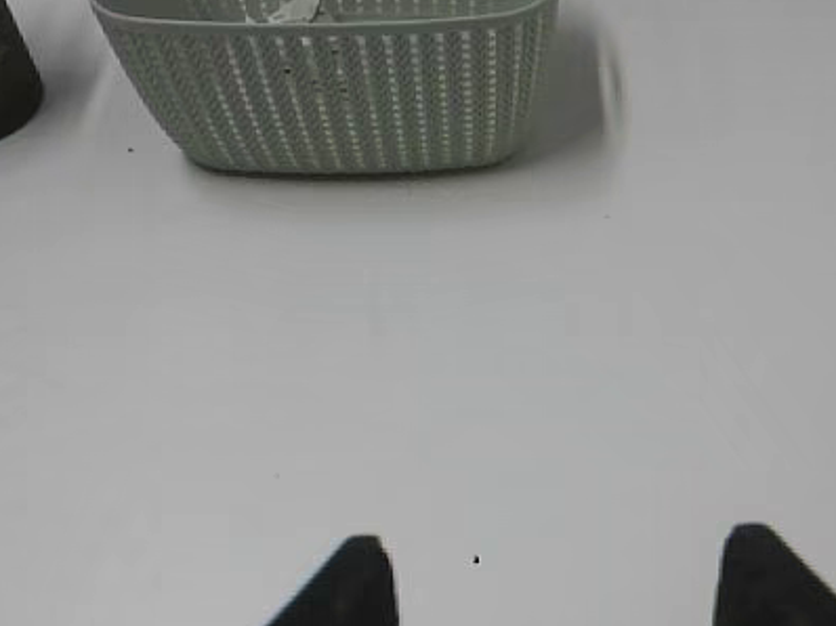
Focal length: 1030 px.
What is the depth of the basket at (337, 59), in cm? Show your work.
Real span: about 18.1 cm
Edge pixels: (116, 53), (545, 53)
Span in the image = 545 - 116 = 429 px
Depth = focal length * real span / span in the image = 1030 * 18.1 / 429 = 43.5 cm
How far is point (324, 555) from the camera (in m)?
0.370
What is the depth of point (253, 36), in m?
0.423
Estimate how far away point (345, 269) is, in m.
0.459
